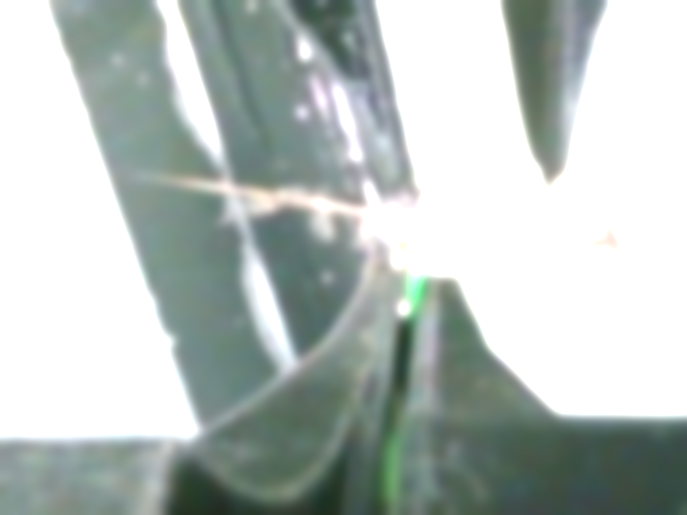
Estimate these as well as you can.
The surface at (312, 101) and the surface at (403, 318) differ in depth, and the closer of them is the surface at (403, 318).
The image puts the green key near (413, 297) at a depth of 12.9 centimeters.
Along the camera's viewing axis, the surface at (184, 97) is 41.4 centimeters out.
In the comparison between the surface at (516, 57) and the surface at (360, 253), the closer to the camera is the surface at (516, 57).
